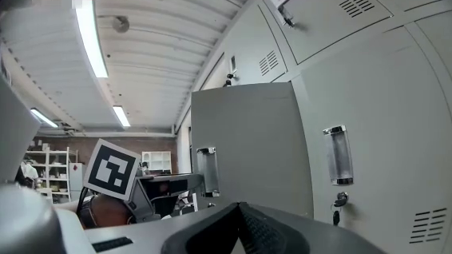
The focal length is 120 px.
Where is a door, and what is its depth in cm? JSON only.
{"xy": [249, 145], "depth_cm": 23.7}
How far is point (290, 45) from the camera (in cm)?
26.5
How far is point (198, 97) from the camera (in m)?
0.26
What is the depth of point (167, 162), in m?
3.61
